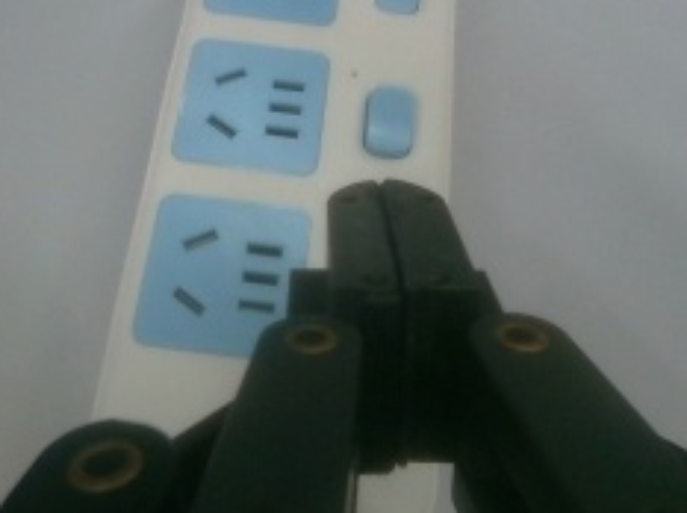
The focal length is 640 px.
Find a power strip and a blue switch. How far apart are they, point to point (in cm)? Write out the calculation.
Power strip: pixel (272, 30), depth ≈ 16.5 cm
Blue switch: pixel (384, 125), depth ≈ 15.6 cm
Gap across the image ≈ 3.8 cm
Depth gap = 16.5 − 15.6 = 0.9 cm
Distance = √(gap across the image² + depth gap²) = √(3.8² + 0.9²) = 3.9 cm
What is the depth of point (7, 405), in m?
0.154
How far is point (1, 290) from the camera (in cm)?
16.4
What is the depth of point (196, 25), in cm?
16.4
